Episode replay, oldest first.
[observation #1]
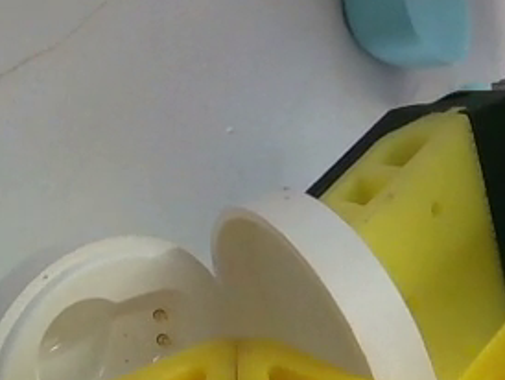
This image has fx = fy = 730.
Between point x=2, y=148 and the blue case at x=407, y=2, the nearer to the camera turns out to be point x=2, y=148.
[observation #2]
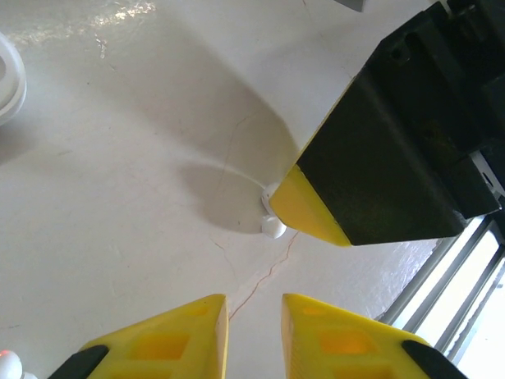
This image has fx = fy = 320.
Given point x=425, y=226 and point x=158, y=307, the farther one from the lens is point x=158, y=307.
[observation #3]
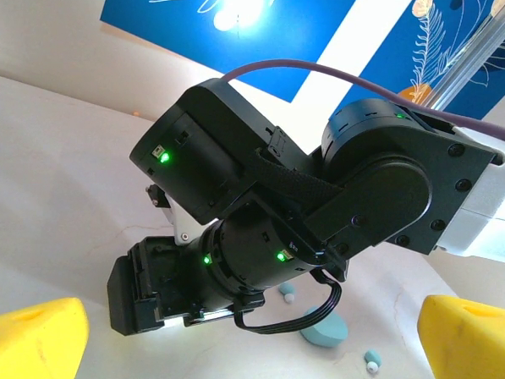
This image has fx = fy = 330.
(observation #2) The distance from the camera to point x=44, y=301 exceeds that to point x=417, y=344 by 5.6 cm.
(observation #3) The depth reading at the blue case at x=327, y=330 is 38.9 cm.
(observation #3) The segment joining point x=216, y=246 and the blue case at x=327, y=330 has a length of 24.1 cm.
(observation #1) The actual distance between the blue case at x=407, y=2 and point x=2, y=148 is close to 14.3 cm.
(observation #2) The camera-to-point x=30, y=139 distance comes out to 12.4 cm.
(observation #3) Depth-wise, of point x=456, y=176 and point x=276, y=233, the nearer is point x=456, y=176.
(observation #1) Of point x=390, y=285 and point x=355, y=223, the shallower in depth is point x=390, y=285.
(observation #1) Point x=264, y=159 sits 20.0 cm from the camera.
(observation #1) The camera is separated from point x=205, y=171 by 17.9 cm.
